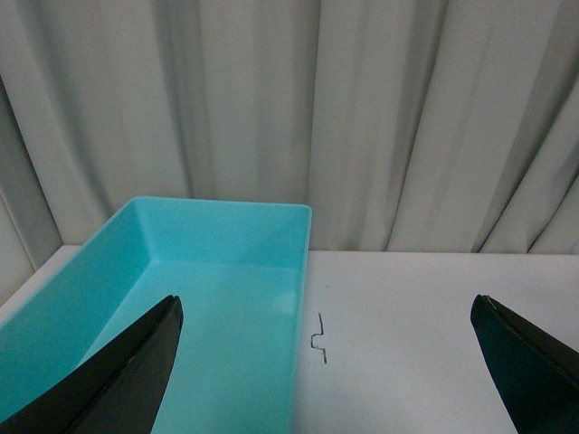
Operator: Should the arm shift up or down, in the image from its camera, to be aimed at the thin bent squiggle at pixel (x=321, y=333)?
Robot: Down
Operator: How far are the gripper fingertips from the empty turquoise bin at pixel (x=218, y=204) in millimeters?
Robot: 381 mm
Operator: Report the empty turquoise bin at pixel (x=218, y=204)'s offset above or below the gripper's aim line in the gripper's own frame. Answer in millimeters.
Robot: 144 mm down
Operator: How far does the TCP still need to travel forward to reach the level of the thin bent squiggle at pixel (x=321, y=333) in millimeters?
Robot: 218 mm
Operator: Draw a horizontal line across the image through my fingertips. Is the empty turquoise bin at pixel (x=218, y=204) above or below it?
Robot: Above
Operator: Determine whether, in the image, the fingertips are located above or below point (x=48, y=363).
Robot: Above
